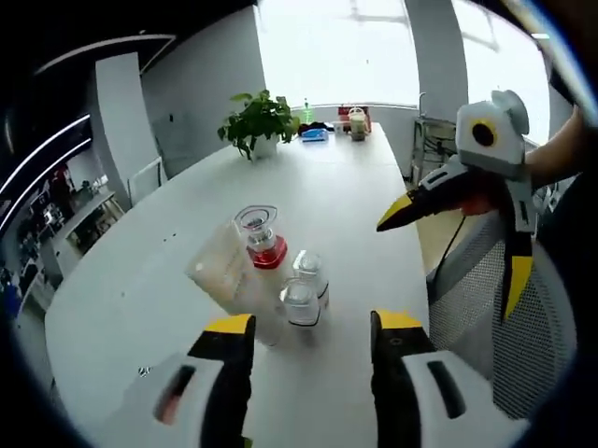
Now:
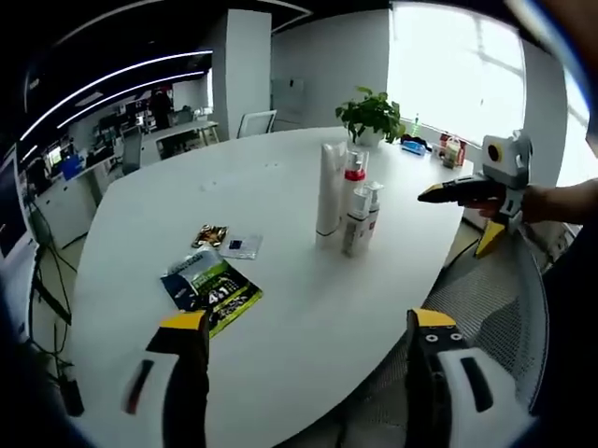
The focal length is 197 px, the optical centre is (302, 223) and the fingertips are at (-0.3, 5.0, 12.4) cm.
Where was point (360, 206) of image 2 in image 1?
[305, 313]
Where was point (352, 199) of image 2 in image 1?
[289, 309]
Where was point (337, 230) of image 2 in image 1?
[284, 334]
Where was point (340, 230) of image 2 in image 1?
[288, 333]
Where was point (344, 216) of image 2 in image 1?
[286, 323]
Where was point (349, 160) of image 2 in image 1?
[252, 241]
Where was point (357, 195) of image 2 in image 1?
[295, 307]
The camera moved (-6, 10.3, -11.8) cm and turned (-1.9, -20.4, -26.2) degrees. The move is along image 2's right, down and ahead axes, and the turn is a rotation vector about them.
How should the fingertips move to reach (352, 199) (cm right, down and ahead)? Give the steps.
Same point in image 1: (289, 309)
Lens distortion: small
With the camera's turn undone = (289, 309) rotated by (1.9, 20.4, 26.2) degrees = (322, 303)
Parallax in y = 303 - 199 = 104 px
Pixels from centre = 303 - 223 = 80 px
Depth = (focal length · move down - pixels from centre · move ahead) / parallax = (197 · 10.3 - 80 · (-11.8)) / 104 = (2029.1 - (-944)) / 104 = 2973.1 / 104 = 28.6 cm
Right of the camera ≈ 7.5 cm
Down from the camera ≈ -3.7 cm
Offset = (right, down, depth) - fingertips = (7.5, -3.7, 28.6) - (-0.3, 5.0, 12.4) = (7.8, -8.7, 16.2) cm
If I closed now, would that point be between the fingertips? no
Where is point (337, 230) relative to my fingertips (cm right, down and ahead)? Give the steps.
Same point in image 1: (284, 334)
Lens distortion: significant, but it mostly cancels in the depth
With the camera's turn undone = (284, 334) rotated by (1.9, 20.4, 26.2) degrees = (307, 321)
Parallax in y = 321 - 230 = 91 px
Pixels from centre = 321 - 223 = 98 px
Depth = (focal length · move down - pixels from centre · move ahead) / parallax = (197 · 10.3 - 98 · (-11.8)) / 91 = (2029.1 - (-1156.4)) / 91 = 3185.5 / 91 = 35.0 cm
Right of the camera ≈ 6.3 cm
Down from the camera ≈ 1.1 cm
Offset = (right, down, depth) - fingertips = (6.3, 1.1, 35.0) - (-0.3, 5.0, 12.4) = (6.6, -3.9, 22.6) cm
If I closed now, would that point be between the fingertips? no
